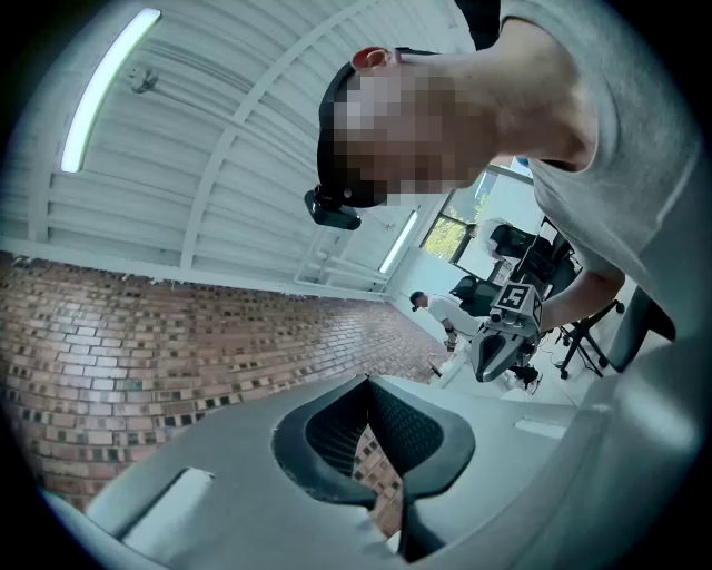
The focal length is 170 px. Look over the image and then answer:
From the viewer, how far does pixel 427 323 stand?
2675 millimetres

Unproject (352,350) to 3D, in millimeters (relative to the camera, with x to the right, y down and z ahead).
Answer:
(-40, 558, 1371)

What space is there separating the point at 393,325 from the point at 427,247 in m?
1.677

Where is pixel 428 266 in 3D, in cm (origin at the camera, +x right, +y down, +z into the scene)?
(129.5, -32.5, 287.3)

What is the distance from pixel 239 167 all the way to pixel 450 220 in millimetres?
3214

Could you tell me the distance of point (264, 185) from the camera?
1.340 meters

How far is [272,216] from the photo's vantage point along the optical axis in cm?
155.6

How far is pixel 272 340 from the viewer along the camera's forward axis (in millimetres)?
1042

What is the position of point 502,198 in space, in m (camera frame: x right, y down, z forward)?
(2.501, -1.482, 2.163)

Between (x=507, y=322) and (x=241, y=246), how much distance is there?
1.991 m

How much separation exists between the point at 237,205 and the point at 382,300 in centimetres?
260.9

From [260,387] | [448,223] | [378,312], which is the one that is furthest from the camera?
[448,223]

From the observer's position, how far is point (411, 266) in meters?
3.058

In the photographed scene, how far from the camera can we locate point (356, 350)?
4.582 ft

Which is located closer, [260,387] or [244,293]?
[260,387]

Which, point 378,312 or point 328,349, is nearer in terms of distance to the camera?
point 328,349

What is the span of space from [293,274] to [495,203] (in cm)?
346.9

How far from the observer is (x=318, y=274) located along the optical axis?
7.238 ft

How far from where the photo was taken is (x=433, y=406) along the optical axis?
6.1 cm

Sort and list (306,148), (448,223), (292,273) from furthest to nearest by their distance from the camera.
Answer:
(448,223) → (292,273) → (306,148)

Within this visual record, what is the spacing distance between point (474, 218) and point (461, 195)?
566mm

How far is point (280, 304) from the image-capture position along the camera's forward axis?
57.80 inches

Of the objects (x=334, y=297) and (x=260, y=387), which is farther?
(x=334, y=297)
